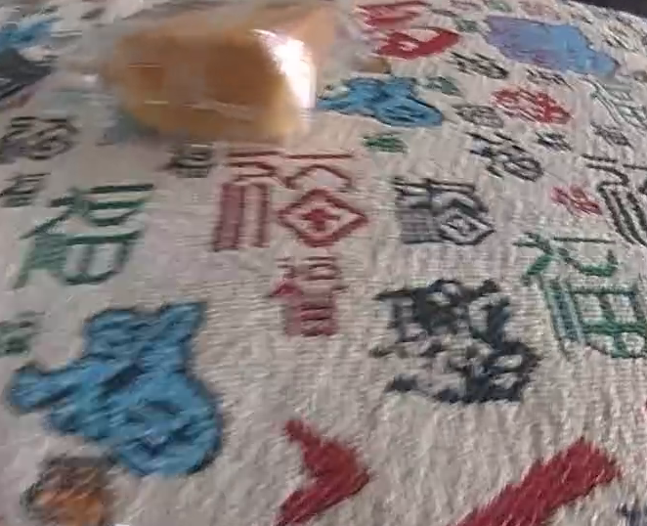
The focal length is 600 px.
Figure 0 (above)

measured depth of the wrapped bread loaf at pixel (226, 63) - 213 mm.
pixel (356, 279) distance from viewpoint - 189 mm.
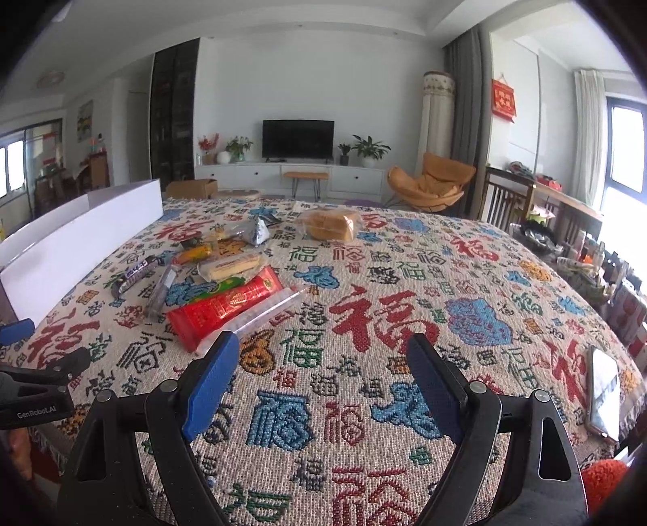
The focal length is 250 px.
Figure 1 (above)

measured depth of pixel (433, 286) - 340 mm.
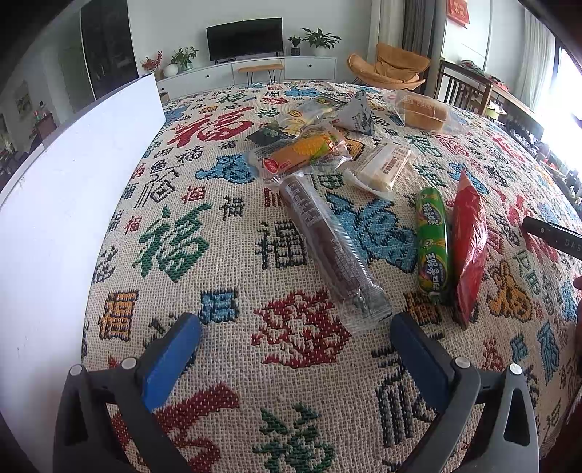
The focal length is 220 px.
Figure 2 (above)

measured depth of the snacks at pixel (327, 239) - 124 mm.
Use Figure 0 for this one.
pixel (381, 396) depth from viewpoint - 157 mm.
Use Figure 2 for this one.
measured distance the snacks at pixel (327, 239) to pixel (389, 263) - 44 mm.
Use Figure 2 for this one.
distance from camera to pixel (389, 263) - 133 mm.
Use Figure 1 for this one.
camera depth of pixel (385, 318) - 276 mm.
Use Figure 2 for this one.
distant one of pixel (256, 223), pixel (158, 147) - Pixel (158, 147).
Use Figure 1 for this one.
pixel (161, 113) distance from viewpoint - 2471 mm.
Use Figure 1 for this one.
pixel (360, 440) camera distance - 149 mm.
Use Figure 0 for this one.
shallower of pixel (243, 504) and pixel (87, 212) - Pixel (243, 504).
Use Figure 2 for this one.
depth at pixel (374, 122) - 265 mm.
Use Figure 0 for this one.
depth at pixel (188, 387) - 156 mm.
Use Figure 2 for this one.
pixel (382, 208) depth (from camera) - 162 mm.
